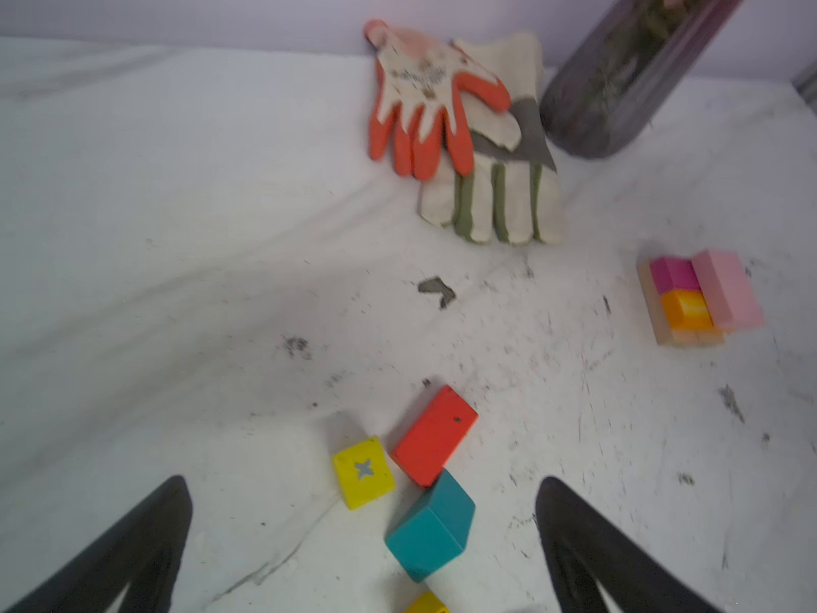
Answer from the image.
[request] Turn this photo 90° to the right: does the yellow cube at (363, 473) end up above or below the pale pink block at (734, 309)?
Options: above | below
[reply] above
[request] In a horizontally mirrored copy of this shot, the orange block at (421, 454) sits on which side of the pale pink block at (734, 309), right or left?
Options: left | right
[reply] right
